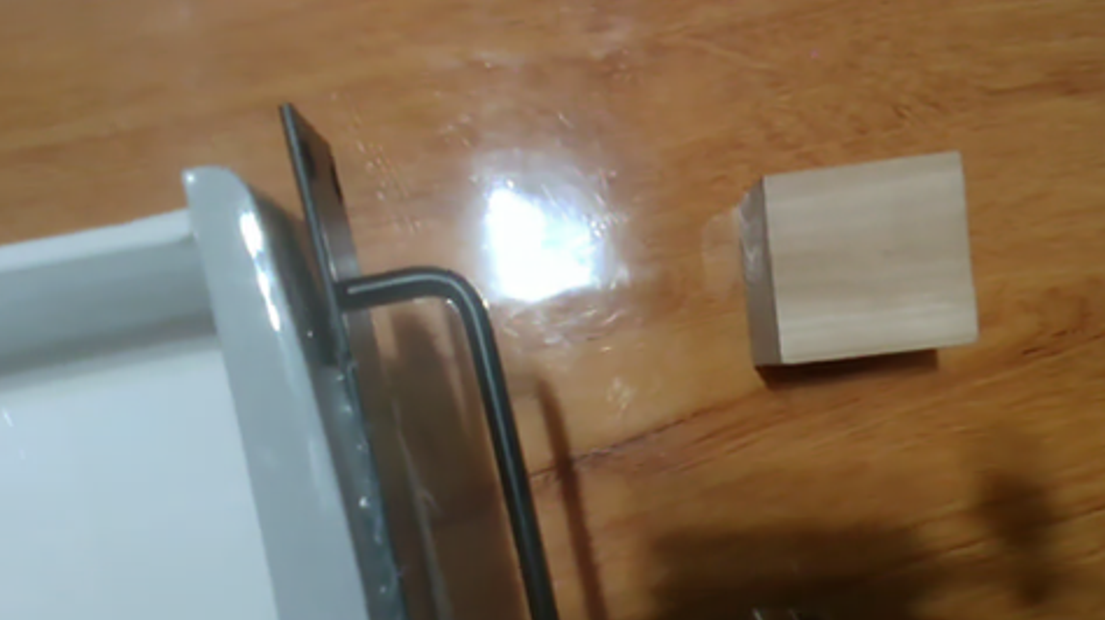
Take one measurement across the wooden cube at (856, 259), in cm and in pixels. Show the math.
True size ≈ 5.7 cm
Edges: (847, 166), (867, 354)
Apparent size = √((867 - 847)² + (354 - 166)²) = 189 px
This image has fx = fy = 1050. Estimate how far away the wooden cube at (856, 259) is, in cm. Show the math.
Distance from the camera = focal length × true size / apparent size = 1050 × 5.7 / 189 = 31.7 cm
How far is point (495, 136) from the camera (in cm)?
37.2
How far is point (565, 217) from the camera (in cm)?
37.3
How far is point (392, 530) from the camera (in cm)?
20.5
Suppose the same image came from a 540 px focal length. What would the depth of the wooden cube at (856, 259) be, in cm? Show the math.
Distance from the camera = focal length × true size / apparent size = 540 × 5.7 / 189 = 16.3 cm
